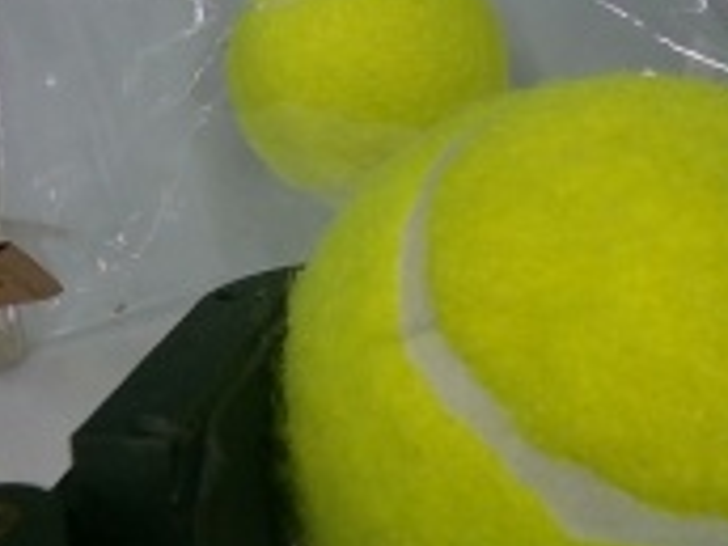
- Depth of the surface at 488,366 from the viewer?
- around 6.8 centimeters
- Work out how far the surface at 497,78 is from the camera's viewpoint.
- around 20.8 centimeters
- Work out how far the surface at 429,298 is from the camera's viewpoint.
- around 7.2 centimeters
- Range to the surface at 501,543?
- around 6.4 centimeters
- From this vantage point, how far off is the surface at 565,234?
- around 7.1 centimeters
